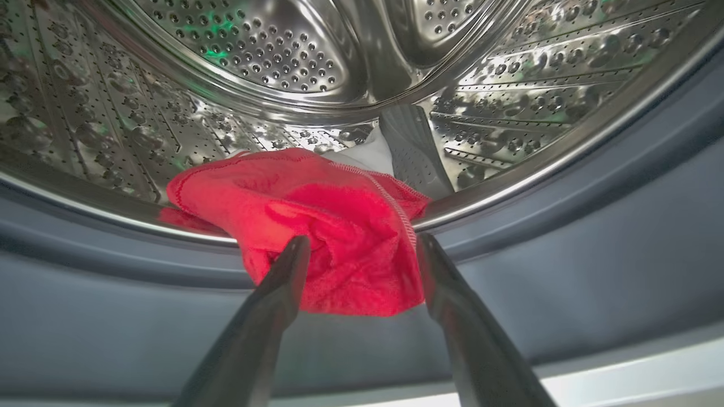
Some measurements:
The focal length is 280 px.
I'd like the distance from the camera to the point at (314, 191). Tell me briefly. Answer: It's roughly 0.130 m from the lens.
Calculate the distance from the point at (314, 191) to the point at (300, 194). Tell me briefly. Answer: Just about 0.007 m.
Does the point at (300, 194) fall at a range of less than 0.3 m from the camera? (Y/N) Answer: Y
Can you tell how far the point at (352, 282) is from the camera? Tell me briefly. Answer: That's 0.120 m.
